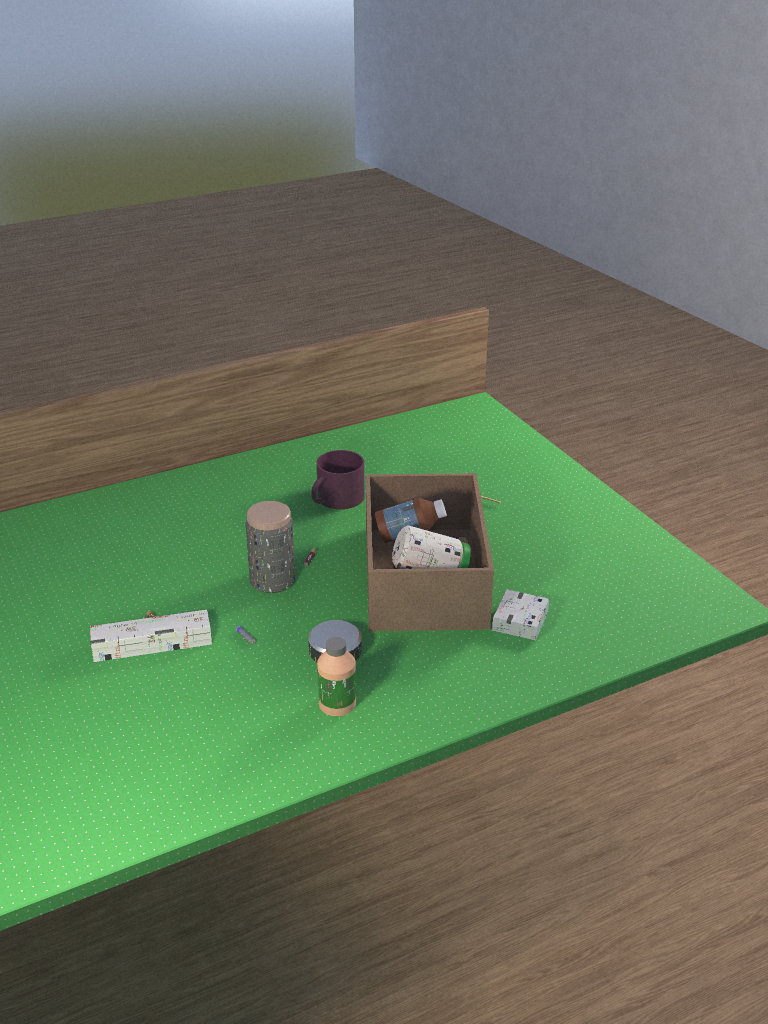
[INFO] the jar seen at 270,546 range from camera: 1.96 meters
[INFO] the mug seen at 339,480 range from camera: 2.20 meters
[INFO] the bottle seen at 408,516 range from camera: 1.98 meters
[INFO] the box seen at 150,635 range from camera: 1.86 meters
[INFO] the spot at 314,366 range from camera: 2.43 meters
